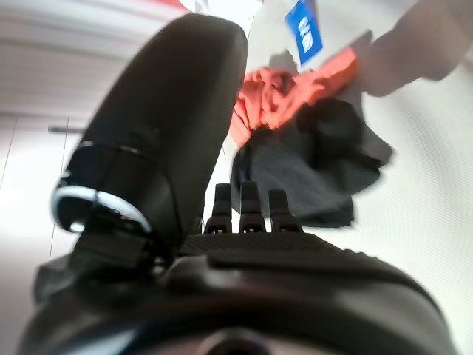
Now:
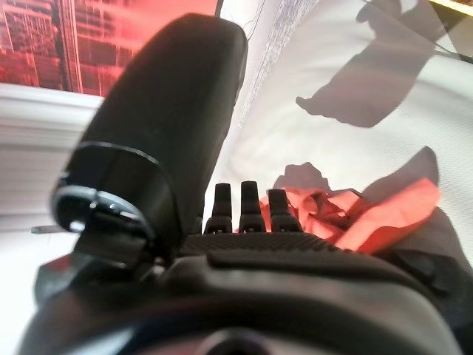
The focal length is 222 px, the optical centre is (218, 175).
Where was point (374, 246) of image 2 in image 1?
[308, 103]
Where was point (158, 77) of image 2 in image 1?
on the gripper
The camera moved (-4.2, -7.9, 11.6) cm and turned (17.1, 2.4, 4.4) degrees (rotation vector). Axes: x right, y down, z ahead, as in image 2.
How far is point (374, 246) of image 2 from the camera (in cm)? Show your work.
In image 1: (308, 103)
Lens distortion: small
Without the rotation = (308, 103) rotated by (-17.1, -2.4, -4.4) degrees = (290, 166)
Shift in x = 290 - 374 = -84 px
Pixels from centre = 290 - 218 = 72 px
Depth = (focal length · move right - pixels from centre · move ahead) / shift = (222 · (-4.2) - 72 · 11.6) / (-84) = (-932.4 - 835.2) / (-84) = -1767.6 / (-84) = 21.0 cm
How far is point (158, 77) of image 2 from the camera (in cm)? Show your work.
In image 1: it moves with the camera, so can't triangulate
Estimated depth ≈ 6.5 cm
